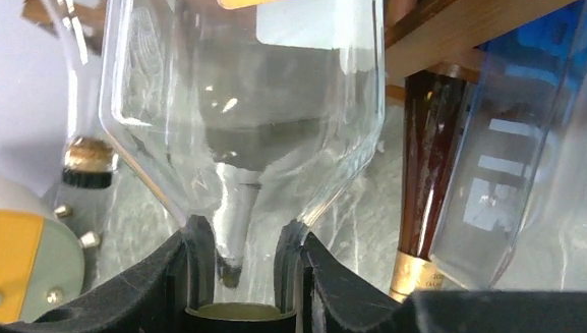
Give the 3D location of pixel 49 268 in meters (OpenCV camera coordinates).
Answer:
(-0.337, 0.140, 0.580)

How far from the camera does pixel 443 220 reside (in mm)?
181

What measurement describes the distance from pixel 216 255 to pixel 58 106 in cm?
60.8

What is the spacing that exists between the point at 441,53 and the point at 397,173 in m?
0.210

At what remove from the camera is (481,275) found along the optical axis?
15.4 centimetres

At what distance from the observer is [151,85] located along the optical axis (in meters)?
0.114

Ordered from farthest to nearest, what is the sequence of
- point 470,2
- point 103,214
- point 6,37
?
1. point 103,214
2. point 6,37
3. point 470,2

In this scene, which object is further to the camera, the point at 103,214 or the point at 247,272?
the point at 103,214

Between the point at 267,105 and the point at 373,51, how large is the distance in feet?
0.099

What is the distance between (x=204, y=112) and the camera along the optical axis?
0.114 meters

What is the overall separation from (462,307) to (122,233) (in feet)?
2.081

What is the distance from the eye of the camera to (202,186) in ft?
0.387

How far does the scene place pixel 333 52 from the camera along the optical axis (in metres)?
0.110

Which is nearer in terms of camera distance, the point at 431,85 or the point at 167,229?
the point at 431,85

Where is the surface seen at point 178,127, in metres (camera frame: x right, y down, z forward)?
(-0.031, -0.010, 0.115)

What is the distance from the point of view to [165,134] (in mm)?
116

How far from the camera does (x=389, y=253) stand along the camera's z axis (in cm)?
34.6

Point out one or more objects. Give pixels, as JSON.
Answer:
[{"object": "clear bottle", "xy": [243, 92]}]
